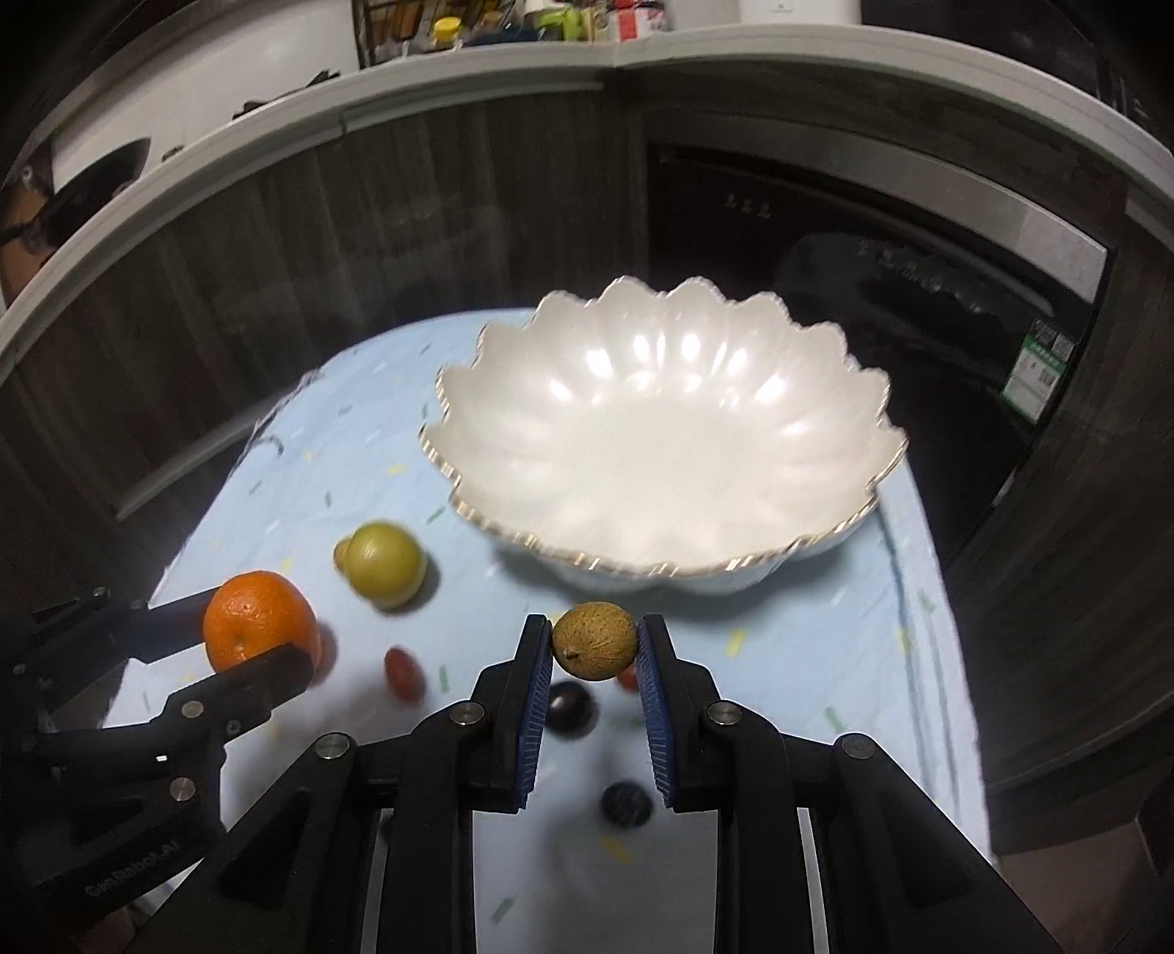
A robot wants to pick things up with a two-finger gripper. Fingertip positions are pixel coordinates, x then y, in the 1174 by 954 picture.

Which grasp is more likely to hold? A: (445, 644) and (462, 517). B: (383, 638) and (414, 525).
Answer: B

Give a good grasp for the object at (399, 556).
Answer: [[351, 615], [439, 542]]

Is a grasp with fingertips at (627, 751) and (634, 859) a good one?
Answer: Yes

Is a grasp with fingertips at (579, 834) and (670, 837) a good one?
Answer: No

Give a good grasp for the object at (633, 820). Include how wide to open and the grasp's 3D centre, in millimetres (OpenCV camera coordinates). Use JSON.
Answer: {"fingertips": [[580, 825], [676, 783]], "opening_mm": 44, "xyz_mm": [16, 125, 160]}

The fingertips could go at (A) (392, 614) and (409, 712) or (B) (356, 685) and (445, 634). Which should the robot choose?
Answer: B

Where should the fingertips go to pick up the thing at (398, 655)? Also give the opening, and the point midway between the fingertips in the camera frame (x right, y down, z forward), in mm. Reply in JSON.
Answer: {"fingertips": [[373, 681], [442, 667]], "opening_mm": 40, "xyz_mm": [-93, 86, 206]}

